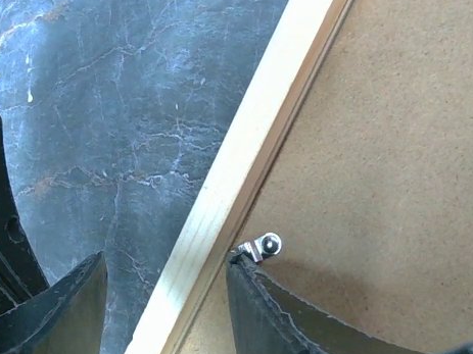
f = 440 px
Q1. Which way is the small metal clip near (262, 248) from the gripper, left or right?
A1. right

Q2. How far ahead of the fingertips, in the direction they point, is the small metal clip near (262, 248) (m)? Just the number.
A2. 0.009

